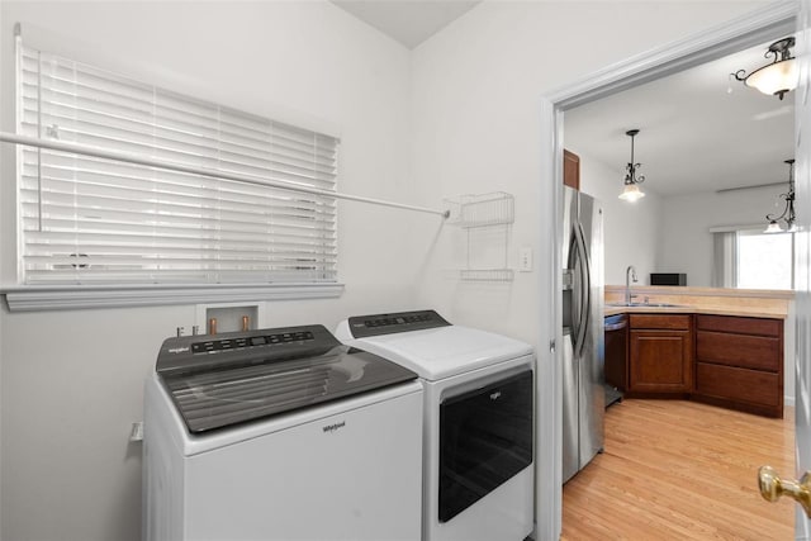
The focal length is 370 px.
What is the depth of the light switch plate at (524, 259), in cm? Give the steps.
Edges: (525, 247), (525, 272)
True size ≈ 12.3 cm
Apparent size = 272 - 247 = 25 px
Depth = focal length × true size / apparent size = 370 × 12.3 / 25 = 182.0 cm
